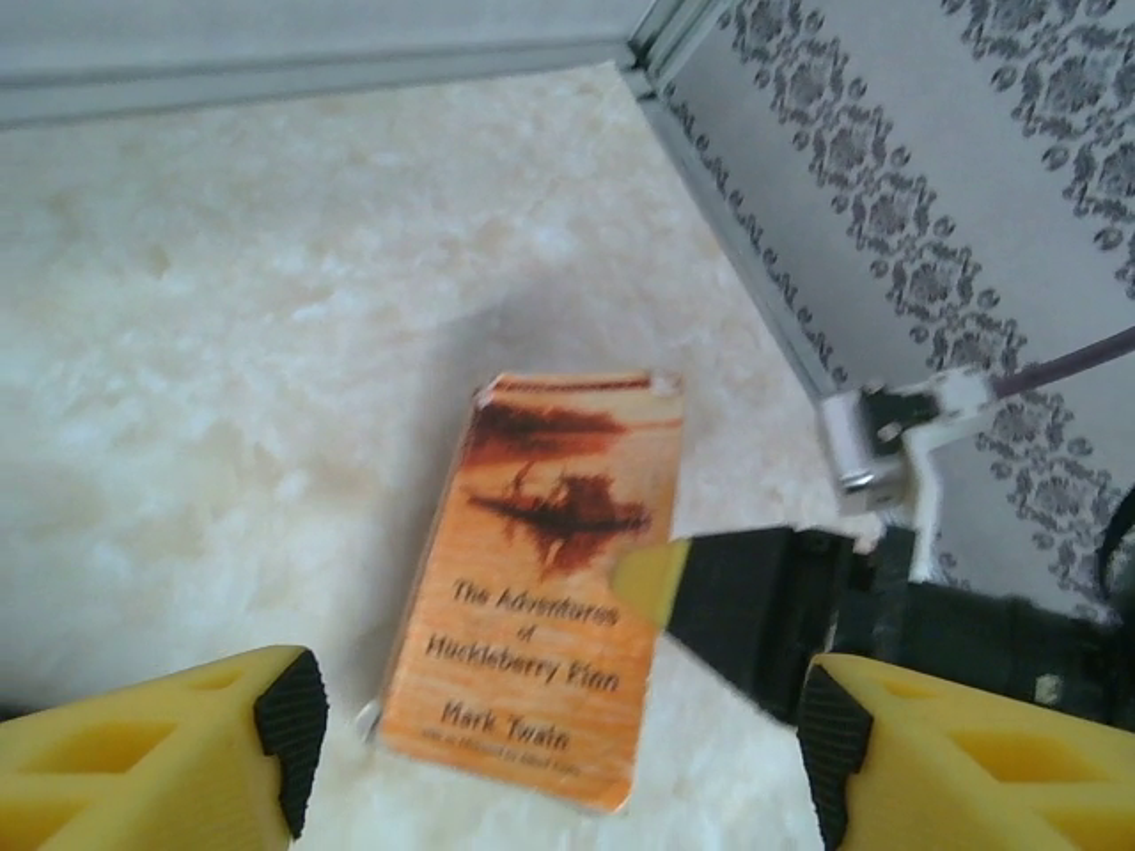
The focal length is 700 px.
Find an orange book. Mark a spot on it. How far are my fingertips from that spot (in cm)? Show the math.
Where the fingertips would meet: at (561, 686), depth ≈ 9.4 cm
Orange book: at (518, 674), depth ≈ 26.3 cm
Forward = object depth - fingertip depth = 26.3 - 9.4 = 16.9 cm
Right of the fingertips ≈ -1.5 cm
Down from the fingertips ≈ 5.8 cm
Distance = sqrt(forward^2 + right^2 + down^2) = sqrt(16.9^2 + (-1.5)^2 + 5.8^2) = 17.9 cm
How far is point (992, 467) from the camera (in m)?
0.525
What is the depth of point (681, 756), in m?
0.377
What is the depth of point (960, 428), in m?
0.250
